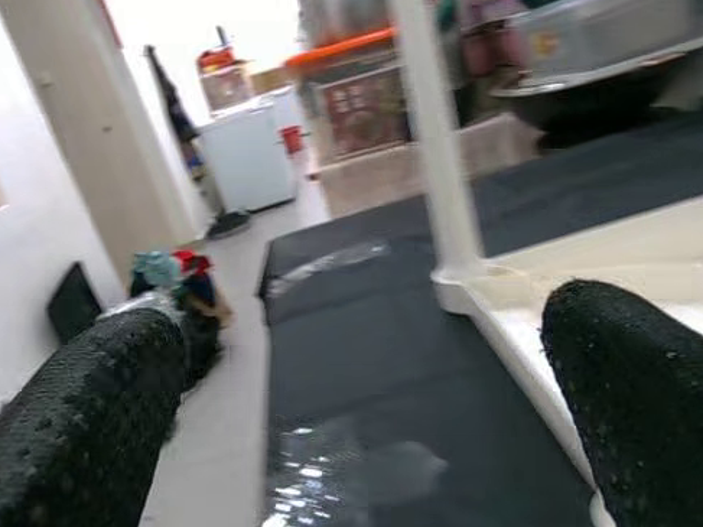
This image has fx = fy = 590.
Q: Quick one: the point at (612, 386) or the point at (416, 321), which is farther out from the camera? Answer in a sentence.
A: As for the point at (416, 321) and the point at (612, 386), the farther away is the point at (416, 321).
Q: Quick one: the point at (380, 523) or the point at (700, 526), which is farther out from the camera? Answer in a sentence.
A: As for the point at (700, 526) and the point at (380, 523), the farther away is the point at (380, 523).
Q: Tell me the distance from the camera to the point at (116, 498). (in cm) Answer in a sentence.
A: Measured from the camera, the point at (116, 498) is 7.2 cm away.
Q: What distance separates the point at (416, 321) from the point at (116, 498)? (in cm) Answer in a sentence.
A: The 3D distance between the point at (416, 321) and the point at (116, 498) comes to 49.7 cm.
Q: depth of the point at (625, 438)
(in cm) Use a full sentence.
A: The distance between the camera and the point at (625, 438) comes out to 7.9 cm.
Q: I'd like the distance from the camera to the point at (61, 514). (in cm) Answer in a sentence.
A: From the lens, the point at (61, 514) is about 6.0 cm away.
